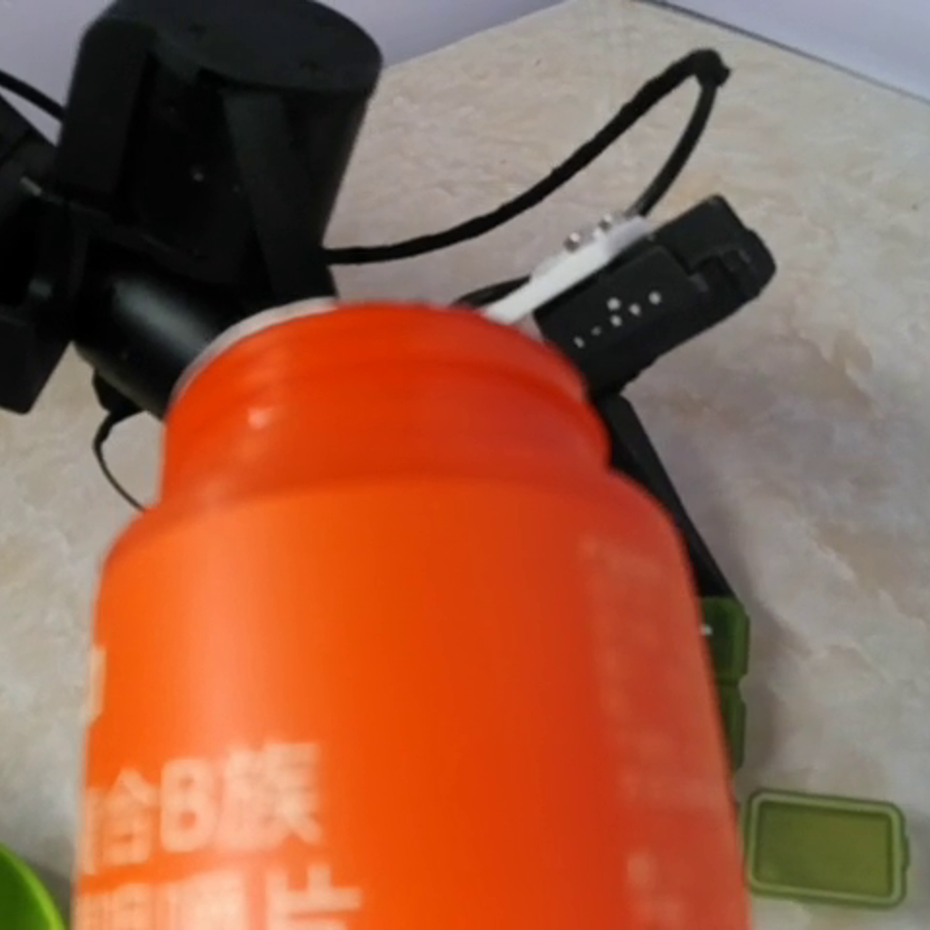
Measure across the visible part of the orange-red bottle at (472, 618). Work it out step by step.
Real span: about 4.4 cm
Edges: (99, 618), (698, 618)
Apparent span = 698 - 99 = 599 px
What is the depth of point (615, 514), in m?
0.07
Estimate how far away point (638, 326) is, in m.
0.21
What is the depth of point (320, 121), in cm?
21.4
